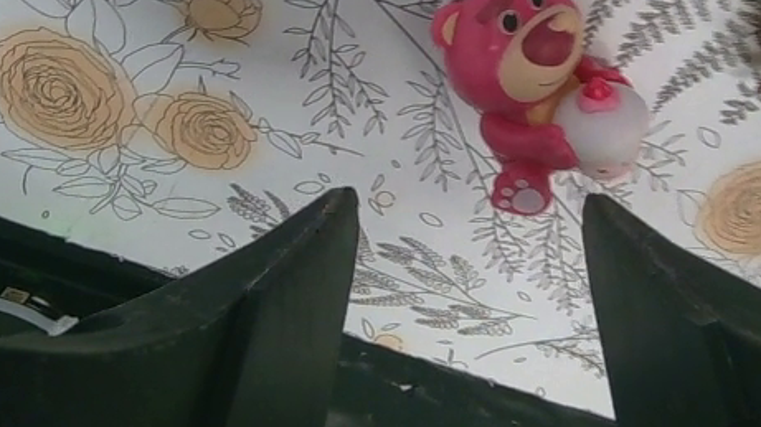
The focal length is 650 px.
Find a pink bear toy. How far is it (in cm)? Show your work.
Position in the image: (507, 25)
Edges: (464, 98), (582, 17)
Apparent span = sqrt((582 - 464)**2 + (98 - 17)**2) = 143 px
Real span ~ 3.4 cm
Depth = focal length * real span / apparent span = 650 * 3.4 / 143 = 15.5 cm
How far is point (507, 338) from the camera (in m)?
0.239
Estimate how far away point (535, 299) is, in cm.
22.8
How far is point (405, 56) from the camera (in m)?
0.178
